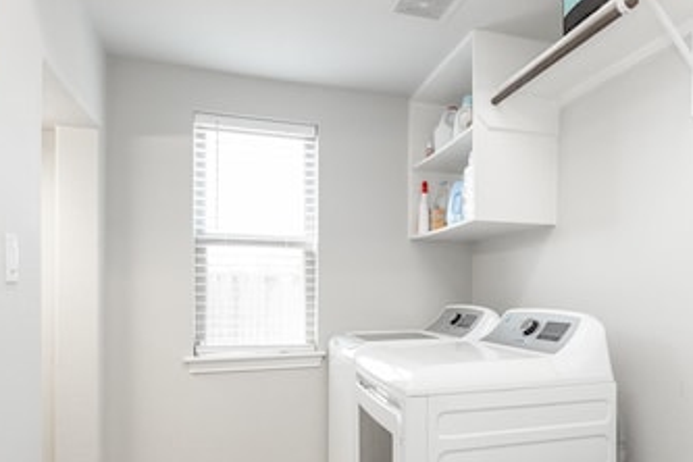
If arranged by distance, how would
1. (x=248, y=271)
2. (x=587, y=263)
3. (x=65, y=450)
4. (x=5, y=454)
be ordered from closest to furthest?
(x=5, y=454) → (x=587, y=263) → (x=65, y=450) → (x=248, y=271)

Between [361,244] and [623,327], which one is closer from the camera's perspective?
[623,327]

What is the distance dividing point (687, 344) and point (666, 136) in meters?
0.65

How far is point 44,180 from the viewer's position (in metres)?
2.64

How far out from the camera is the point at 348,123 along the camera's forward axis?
2986mm

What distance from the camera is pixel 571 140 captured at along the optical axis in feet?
6.72

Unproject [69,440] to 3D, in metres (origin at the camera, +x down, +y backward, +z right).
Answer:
(0.92, -2.44, -1.16)

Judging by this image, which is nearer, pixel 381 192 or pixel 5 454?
pixel 5 454

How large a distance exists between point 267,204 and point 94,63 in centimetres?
93

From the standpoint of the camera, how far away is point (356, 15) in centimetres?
221

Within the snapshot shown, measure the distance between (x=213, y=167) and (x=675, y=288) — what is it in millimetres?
2227

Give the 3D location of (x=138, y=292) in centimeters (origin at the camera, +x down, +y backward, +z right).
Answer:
(32, -273, -96)

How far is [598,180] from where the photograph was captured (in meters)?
1.86

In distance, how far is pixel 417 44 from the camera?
2403 millimetres

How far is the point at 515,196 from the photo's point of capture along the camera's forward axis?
2.09 metres

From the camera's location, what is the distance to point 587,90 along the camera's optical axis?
6.41 ft

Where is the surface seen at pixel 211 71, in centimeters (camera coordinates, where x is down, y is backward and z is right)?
(-77, -290, -63)

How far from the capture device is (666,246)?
1.51 meters

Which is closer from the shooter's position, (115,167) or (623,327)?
(623,327)

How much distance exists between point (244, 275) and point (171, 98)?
0.92 meters

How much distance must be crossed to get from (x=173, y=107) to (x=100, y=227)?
0.70 meters

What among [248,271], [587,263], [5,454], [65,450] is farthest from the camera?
[248,271]

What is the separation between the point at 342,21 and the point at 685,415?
1.92 meters
